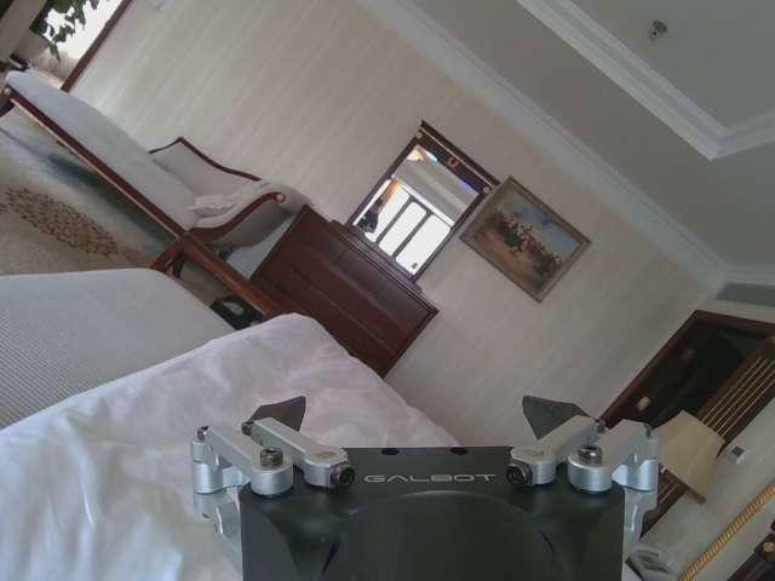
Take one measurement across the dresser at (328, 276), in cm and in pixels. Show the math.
Physical size ≈ 114.8 cm
Edge pixels: (280, 240), (412, 341)
Size in the image = √((412 - 280)² + (341 - 240)²) = 166 px
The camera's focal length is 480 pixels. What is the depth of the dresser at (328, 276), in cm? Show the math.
Distance from the camera = focal length × physical size / size in the image = 480 × 114.8 / 166 = 332.0 cm
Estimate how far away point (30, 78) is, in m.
3.050
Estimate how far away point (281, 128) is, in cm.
367.2
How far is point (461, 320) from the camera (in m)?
3.738
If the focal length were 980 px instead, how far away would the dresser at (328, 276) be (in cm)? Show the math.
Distance from the camera = focal length × physical size / size in the image = 980 × 114.8 / 166 = 677.7 cm
